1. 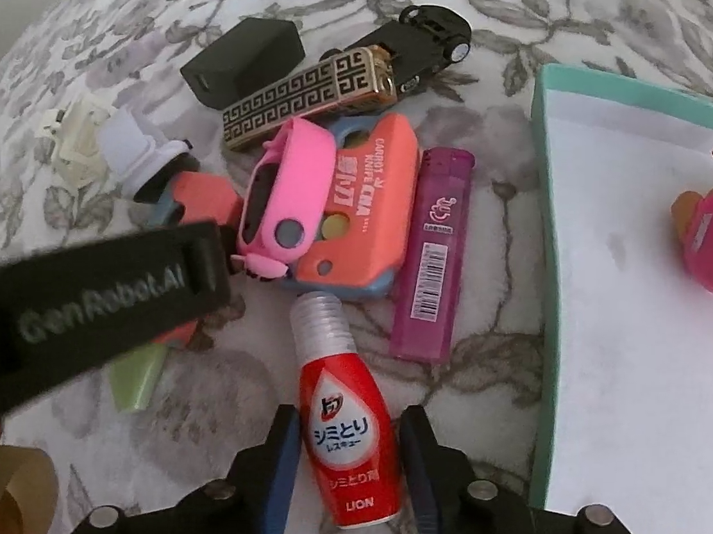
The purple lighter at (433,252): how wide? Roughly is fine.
0.02 m.
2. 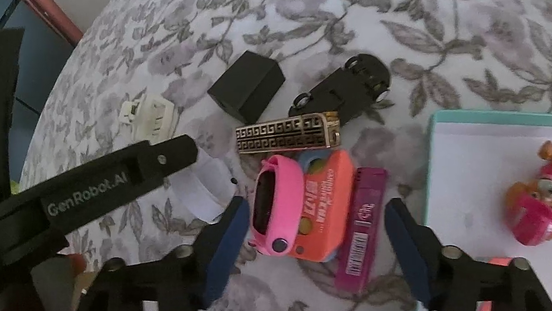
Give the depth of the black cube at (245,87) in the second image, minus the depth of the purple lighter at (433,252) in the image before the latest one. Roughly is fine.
0.06 m.
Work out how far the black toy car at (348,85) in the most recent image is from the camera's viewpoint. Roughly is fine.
0.17 m.
